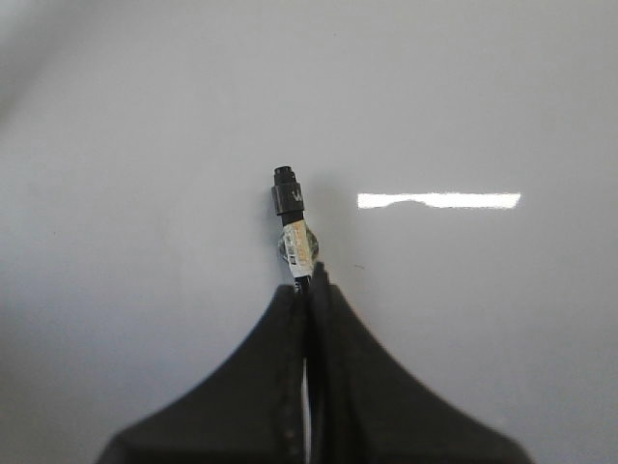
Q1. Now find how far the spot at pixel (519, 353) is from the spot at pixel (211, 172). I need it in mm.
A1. 267 mm

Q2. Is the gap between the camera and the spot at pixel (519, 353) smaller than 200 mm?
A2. nope

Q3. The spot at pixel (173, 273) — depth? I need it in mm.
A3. 365 mm

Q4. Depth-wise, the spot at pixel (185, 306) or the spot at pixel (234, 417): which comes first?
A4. the spot at pixel (234, 417)

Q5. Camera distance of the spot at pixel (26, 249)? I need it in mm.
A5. 369 mm

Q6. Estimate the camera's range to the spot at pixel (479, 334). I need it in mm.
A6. 353 mm

